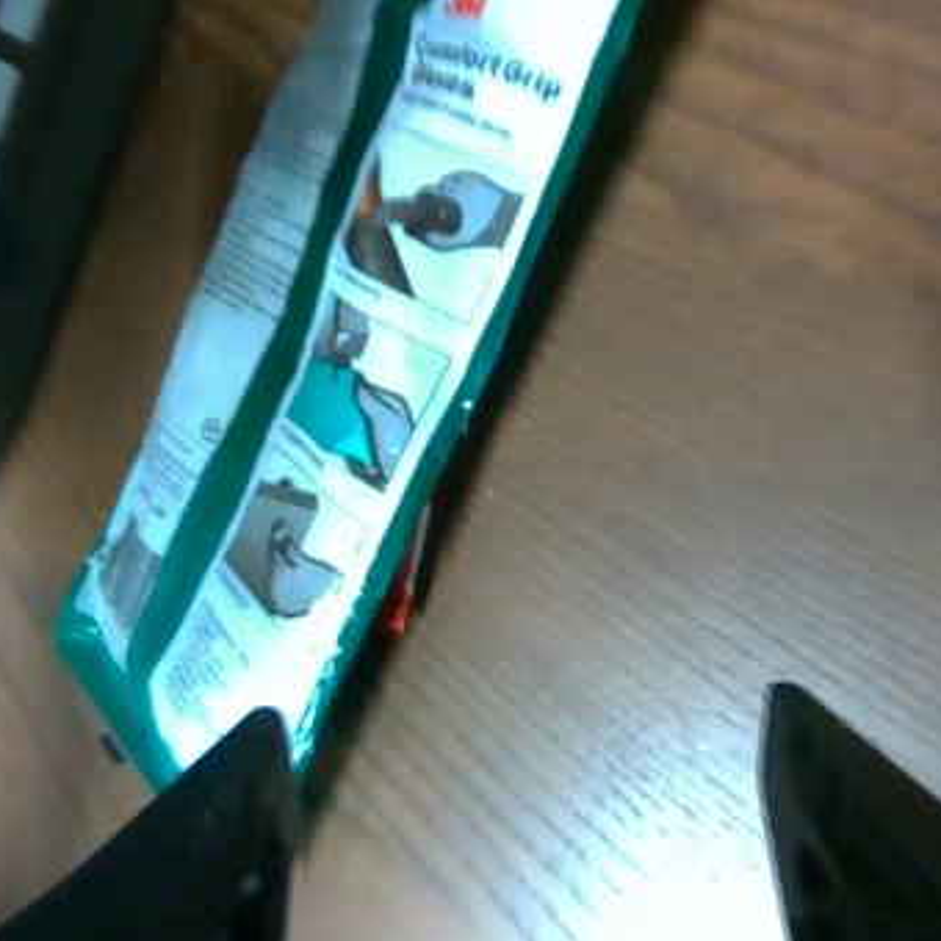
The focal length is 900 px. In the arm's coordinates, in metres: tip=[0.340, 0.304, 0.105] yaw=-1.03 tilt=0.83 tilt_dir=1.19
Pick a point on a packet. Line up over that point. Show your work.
Packet: at (228, 590)
Going straight down, the gripper lands at: (806, 706)
Offset right in the picture: about -0.158 m
Offset up in the picture: about 0.026 m
Picture right, in the arm's axes = (cos(yaw), sin(yaw)) = (cos(-1.03), sin(-1.03)) = (0.515, -0.857)
Picture up, in the arm's axes = (-sin(yaw), cos(yaw)) = (0.857, 0.515)
Move = offset right * picture right + offset up * picture up = -0.158 * (0.515, -0.857) + 0.026 * (0.857, 0.515) = (-0.059, 0.149) m
Goal = tip + move = (0.340, 0.304) + (-0.059, 0.149) = (0.281, 0.453) m
Distance to move = sqrt((-0.059)^2 + 0.149^2) = 0.160 m
Already lined up (within 0.02 m)? 0.160 >= 0.02, so no
